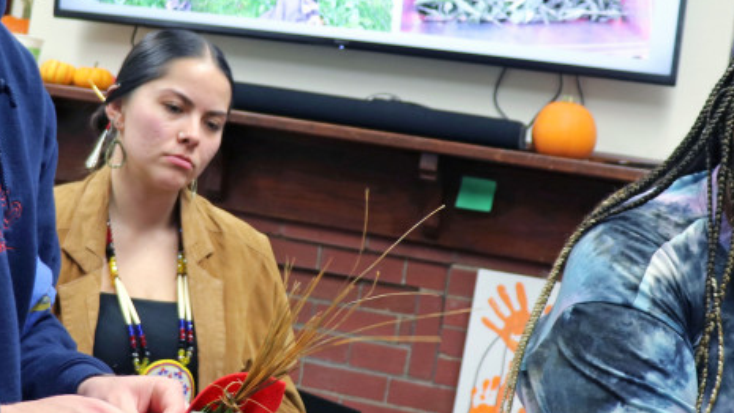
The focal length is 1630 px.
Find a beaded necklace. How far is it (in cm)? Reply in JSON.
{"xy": [138, 325], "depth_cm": 222.8}
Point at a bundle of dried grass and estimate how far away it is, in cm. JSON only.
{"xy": [291, 352], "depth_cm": 178.8}
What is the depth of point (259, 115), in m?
2.946
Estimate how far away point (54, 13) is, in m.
3.221
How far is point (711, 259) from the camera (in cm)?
162.5
